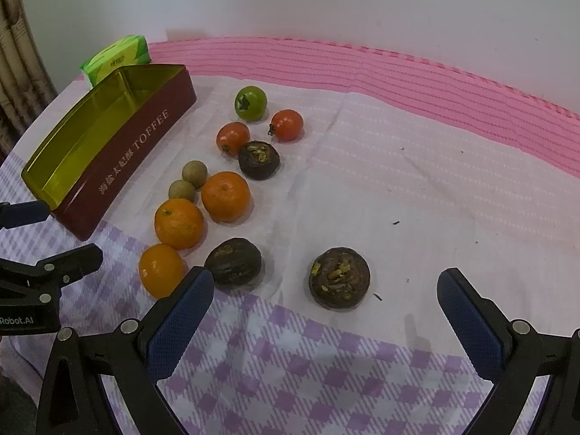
Input: Suppose the image were accidentally flipped left-to-right. On which side of centre would the cloth located at <424, 166> then be, right or left?
Output: Left
Input: Looking from the camera, where would a wedge on the red tomato located at <285, 124> stop it from drifting sideways into the green fruit located at <193, 173>, right or left?
Output: Left
